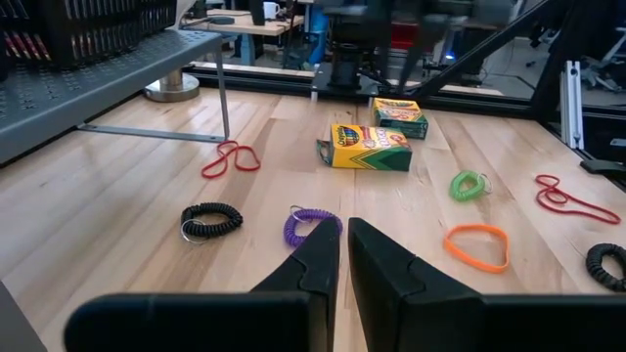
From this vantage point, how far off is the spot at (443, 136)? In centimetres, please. Its depth is about 49.4 centimeters.
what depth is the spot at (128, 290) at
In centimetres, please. Around 22.7 centimeters.
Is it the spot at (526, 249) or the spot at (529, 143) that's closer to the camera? That's the spot at (526, 249).
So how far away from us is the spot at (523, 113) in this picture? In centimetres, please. Maybe 57.9 centimeters.
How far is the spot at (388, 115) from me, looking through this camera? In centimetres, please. Roughly 47.7 centimeters.
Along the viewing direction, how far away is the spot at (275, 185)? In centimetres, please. I'd say 35.3 centimeters.
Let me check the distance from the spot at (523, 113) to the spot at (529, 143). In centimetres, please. It's about 11.6 centimeters.
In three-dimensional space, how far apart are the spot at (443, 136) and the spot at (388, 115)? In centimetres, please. Looks like 9.6 centimeters.
